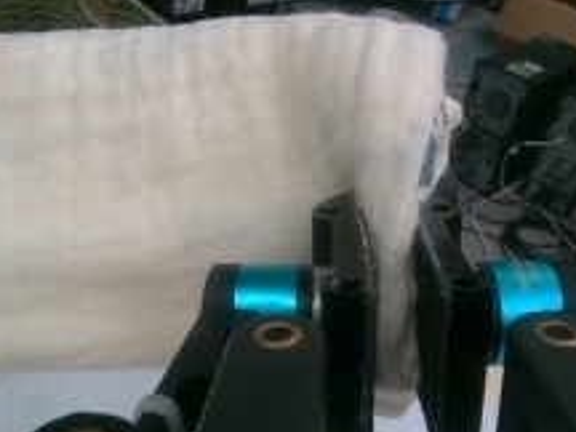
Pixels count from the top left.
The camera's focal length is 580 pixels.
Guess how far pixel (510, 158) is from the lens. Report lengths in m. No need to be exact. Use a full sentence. The depth of pixel (510, 158) is 1.6 metres.
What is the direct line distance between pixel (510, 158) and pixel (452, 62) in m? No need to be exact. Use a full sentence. From pixel (510, 158) to pixel (452, 62) it is 1.0 metres.
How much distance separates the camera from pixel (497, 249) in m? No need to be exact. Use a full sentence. Along the camera's viewing axis, pixel (497, 249) is 1.5 metres out.
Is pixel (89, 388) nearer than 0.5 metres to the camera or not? yes
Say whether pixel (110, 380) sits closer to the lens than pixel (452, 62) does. yes
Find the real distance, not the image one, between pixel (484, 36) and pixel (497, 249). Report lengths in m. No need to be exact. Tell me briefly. Straight-line distance, pixel (484, 36) to pixel (497, 249): 1.6 metres.
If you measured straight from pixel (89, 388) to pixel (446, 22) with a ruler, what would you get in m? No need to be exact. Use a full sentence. Taking depth into account, pixel (89, 388) and pixel (446, 22) are 2.8 metres apart.
